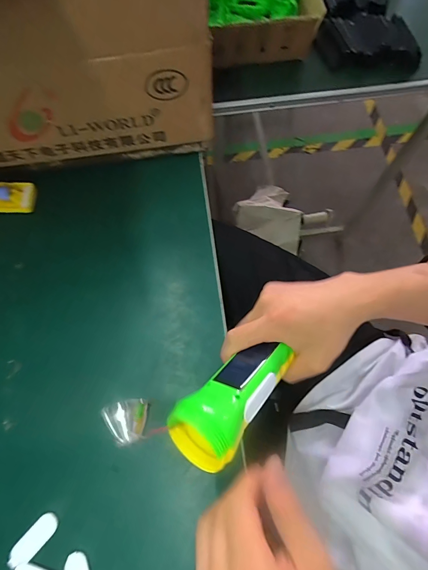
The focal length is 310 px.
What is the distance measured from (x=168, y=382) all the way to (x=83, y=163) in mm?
319

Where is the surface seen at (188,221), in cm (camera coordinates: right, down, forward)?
(-3.5, -8.8, 43.1)

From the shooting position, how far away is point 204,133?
0.42 meters

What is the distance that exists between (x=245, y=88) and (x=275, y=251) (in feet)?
1.02

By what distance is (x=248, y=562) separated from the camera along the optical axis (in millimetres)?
168

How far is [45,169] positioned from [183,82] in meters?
0.23

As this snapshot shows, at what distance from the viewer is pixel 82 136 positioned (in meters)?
0.39

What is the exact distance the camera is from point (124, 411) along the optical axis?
0.23 m

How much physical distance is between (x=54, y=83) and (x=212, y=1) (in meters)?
0.37

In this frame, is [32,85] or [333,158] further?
[333,158]

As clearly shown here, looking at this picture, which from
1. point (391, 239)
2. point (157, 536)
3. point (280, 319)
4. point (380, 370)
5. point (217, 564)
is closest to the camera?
point (217, 564)

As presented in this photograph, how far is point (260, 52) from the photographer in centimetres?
52.8

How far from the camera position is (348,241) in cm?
123.7

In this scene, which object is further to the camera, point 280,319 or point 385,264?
point 385,264

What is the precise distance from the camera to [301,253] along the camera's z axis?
1.13m

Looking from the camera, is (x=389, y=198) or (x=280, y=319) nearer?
(x=280, y=319)

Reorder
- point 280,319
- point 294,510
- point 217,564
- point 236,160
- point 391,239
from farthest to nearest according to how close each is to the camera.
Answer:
1. point 236,160
2. point 391,239
3. point 280,319
4. point 294,510
5. point 217,564

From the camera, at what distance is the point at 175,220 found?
435mm

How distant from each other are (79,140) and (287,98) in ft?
1.18

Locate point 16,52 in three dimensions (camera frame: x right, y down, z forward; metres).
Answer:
(-0.186, -0.220, 0.292)

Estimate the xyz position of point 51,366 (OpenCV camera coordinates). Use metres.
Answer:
(-0.189, 0.095, 0.360)

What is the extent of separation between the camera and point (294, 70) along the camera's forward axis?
56.9 centimetres

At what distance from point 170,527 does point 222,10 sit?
0.74 metres
